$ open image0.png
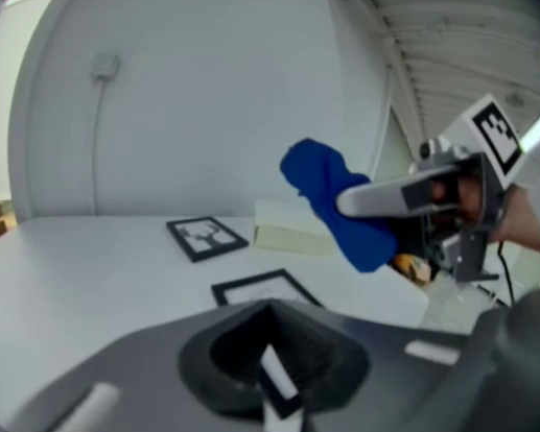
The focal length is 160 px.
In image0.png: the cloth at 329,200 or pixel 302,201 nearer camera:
The cloth at 329,200
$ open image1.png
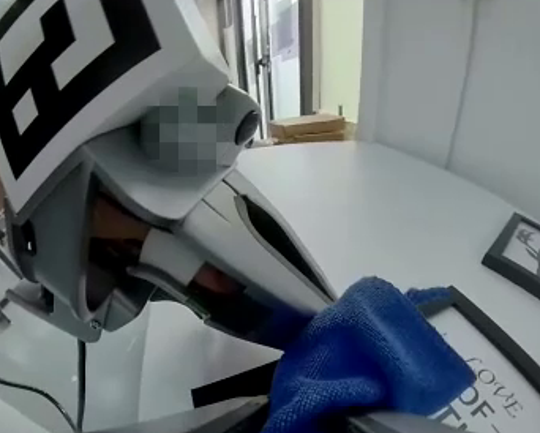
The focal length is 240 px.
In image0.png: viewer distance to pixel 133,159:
16.5 inches
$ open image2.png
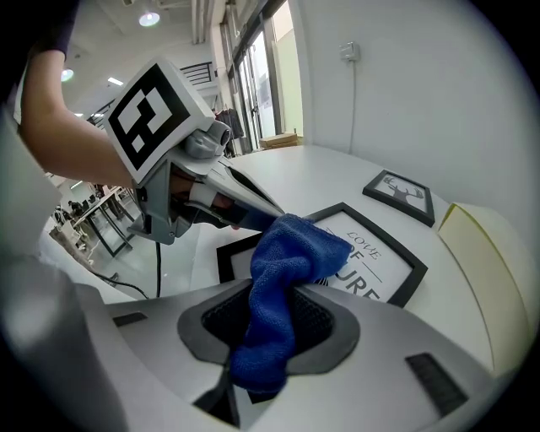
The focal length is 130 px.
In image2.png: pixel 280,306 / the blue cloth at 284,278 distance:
0.8 inches
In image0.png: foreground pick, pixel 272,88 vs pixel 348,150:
Pixel 272,88
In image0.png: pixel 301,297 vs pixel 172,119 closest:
Pixel 301,297
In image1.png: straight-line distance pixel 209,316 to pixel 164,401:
3.3 inches
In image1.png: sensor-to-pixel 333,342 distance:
3.4 inches
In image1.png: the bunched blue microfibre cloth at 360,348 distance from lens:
3.2 inches
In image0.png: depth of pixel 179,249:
12.6 inches
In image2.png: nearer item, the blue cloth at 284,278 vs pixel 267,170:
The blue cloth at 284,278
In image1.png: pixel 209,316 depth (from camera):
3.3 inches
